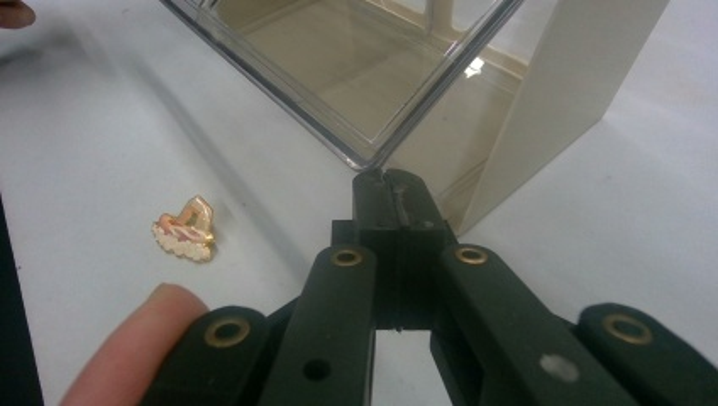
Operator: Say how far the charm at x=185, y=230 is from point x=393, y=27.
A) 12.8 cm
B) 21.6 cm
C) 36.4 cm
Robot: B
Operator: how much deeper in the frame is point x=100, y=46 than point x=80, y=290
A) 10.0 cm
B) 14.1 cm
Robot: B
Operator: Measure the straight-line distance from point x=258, y=80 to point x=403, y=379.
A) 8.3 cm
B) 12.5 cm
C) 28.5 cm
D) 18.9 cm
Robot: B
Operator: camera to point x=403, y=379 distance pls
A) 14.0 cm
B) 26.7 cm
Robot: A
Operator: Give an estimate of the distance between point x=80, y=290 and point x=100, y=46.
A) 52.2 cm
B) 24.5 cm
C) 237.2 cm
D) 111.3 cm
Robot: B
Operator: Depth to the charm at x=185, y=230, please.
A) 32.5 cm
B) 10.1 cm
C) 18.1 cm
D) 58.3 cm
Robot: C
Operator: Tell me the distance between the camera and point x=266, y=307.
A) 7.8 cm
B) 16.2 cm
Robot: B
